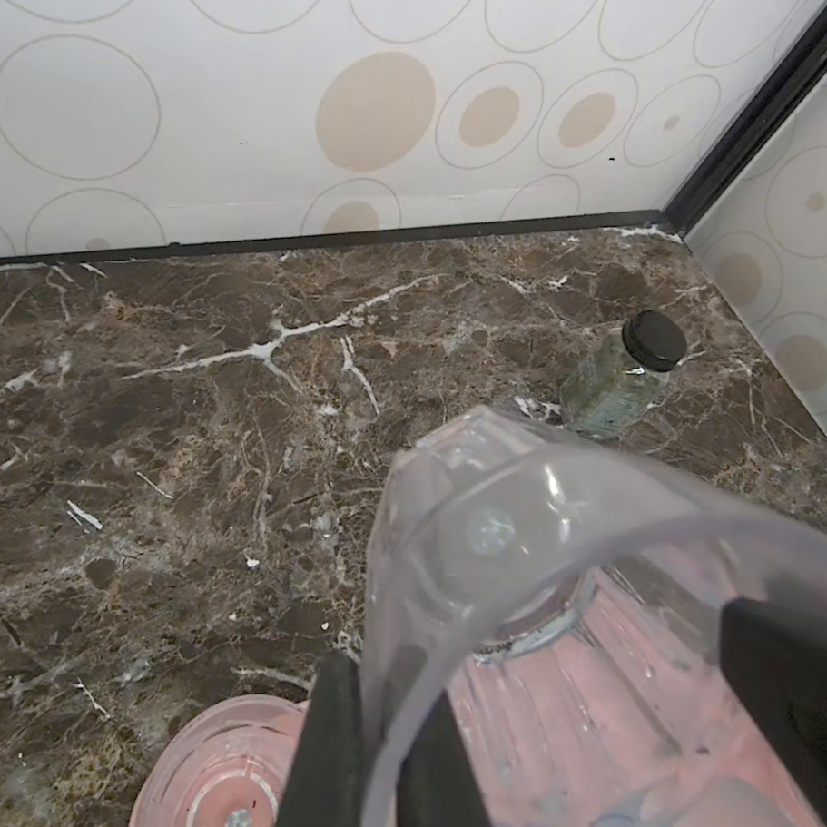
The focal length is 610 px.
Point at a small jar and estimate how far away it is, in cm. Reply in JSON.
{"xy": [615, 385], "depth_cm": 44.6}
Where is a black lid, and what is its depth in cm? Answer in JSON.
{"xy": [651, 332], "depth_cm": 42.7}
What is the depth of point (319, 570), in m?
0.385
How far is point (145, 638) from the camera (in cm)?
34.1
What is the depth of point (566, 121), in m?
0.584
